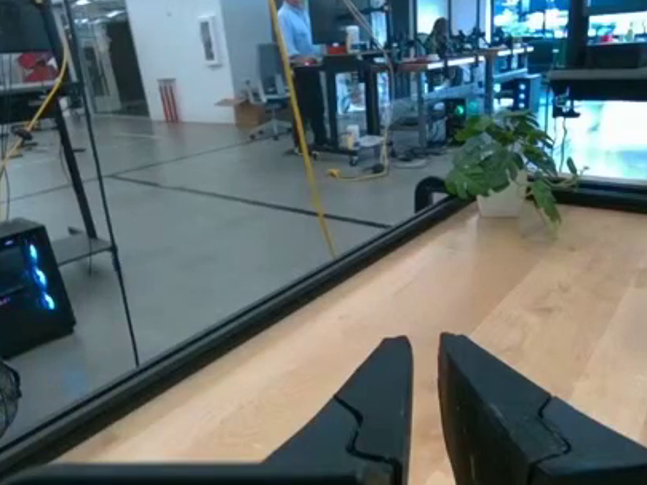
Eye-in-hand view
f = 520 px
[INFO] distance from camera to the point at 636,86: 41.1 in
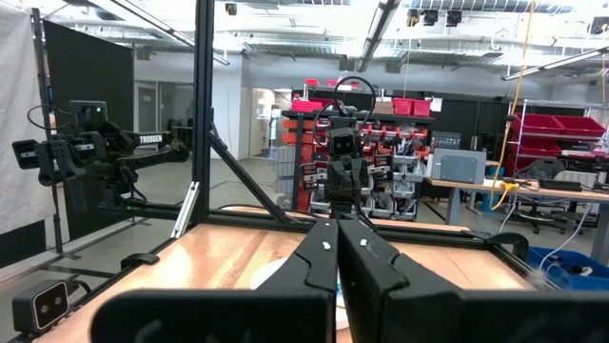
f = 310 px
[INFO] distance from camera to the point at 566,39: 153.7 in
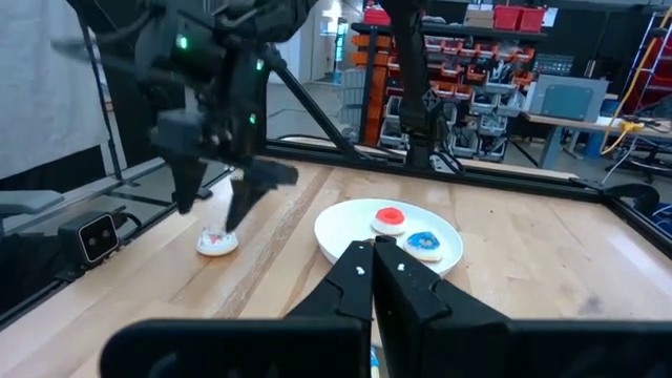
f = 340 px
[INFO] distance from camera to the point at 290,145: 30.2 in
